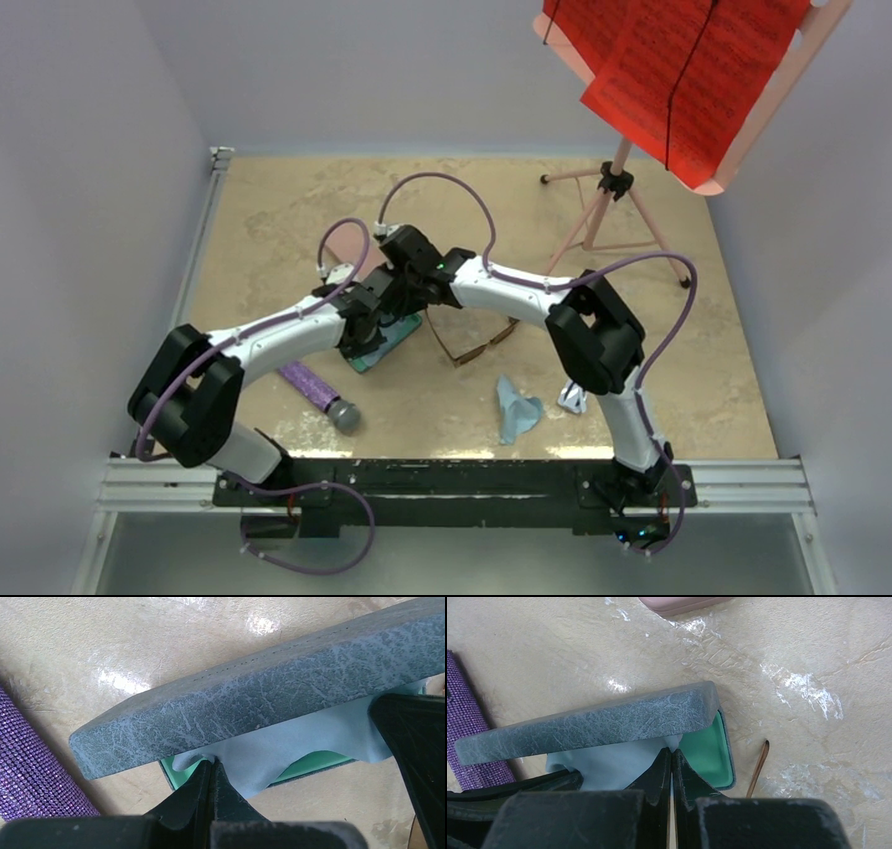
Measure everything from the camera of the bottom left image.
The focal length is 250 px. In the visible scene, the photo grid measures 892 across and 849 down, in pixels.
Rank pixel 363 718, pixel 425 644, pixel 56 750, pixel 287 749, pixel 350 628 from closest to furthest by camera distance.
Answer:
pixel 425 644
pixel 350 628
pixel 363 718
pixel 287 749
pixel 56 750

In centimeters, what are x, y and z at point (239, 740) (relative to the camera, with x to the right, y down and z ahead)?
(0.9, 1.0, 14.8)

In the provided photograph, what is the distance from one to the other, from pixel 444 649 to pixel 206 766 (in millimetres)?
103

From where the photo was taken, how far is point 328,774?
179 millimetres

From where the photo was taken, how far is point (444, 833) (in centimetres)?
8.6

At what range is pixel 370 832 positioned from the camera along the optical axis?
196 mm

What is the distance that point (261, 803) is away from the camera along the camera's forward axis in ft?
0.615

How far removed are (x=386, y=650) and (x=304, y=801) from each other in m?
0.141

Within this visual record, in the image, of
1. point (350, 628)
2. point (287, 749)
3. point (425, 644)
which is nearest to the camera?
point (425, 644)

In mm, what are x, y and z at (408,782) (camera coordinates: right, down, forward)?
(75, 24, 100)

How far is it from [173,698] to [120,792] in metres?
0.135

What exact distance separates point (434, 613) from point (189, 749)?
80 millimetres

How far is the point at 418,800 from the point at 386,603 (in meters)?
0.109

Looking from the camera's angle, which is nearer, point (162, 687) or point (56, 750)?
point (162, 687)

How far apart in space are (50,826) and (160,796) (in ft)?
0.527

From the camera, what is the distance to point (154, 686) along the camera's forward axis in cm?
15.9

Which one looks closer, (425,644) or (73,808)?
(425,644)

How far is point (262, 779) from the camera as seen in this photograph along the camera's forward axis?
157 millimetres

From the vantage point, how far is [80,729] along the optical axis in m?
0.086

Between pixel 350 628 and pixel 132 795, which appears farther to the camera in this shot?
pixel 132 795

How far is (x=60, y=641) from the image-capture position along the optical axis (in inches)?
5.92

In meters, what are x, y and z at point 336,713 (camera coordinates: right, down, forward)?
(0.062, -0.005, 0.137)

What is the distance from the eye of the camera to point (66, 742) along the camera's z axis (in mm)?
172
